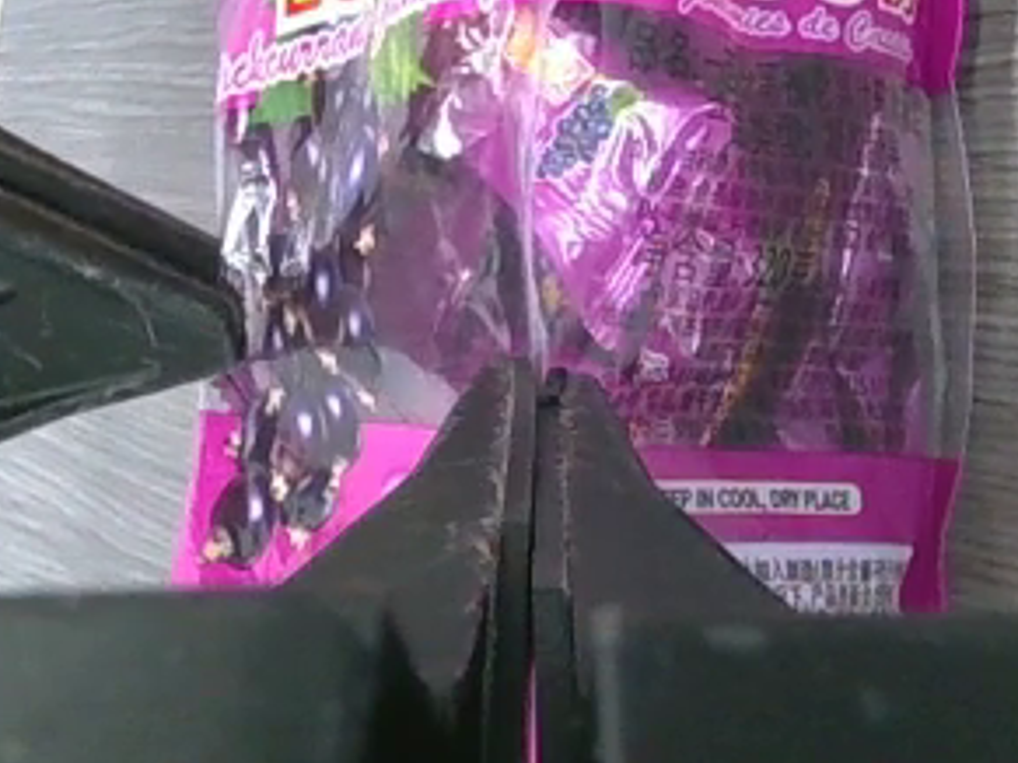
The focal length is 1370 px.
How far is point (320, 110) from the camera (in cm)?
19.7
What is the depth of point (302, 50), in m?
0.203
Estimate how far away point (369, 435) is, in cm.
18.0
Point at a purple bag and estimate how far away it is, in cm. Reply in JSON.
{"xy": [589, 89], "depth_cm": 15.5}
